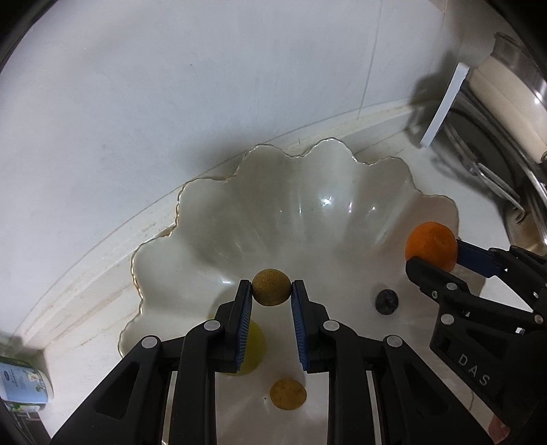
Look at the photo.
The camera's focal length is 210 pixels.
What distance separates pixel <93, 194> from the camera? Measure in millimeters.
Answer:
About 106 mm
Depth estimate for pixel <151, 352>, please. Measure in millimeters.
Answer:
About 59 mm
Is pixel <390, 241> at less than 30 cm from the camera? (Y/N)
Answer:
Y
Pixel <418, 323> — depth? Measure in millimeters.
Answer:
About 142 mm
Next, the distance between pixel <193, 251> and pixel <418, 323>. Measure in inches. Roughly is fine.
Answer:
About 8 in
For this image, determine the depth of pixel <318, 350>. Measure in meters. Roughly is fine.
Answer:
About 0.07 m
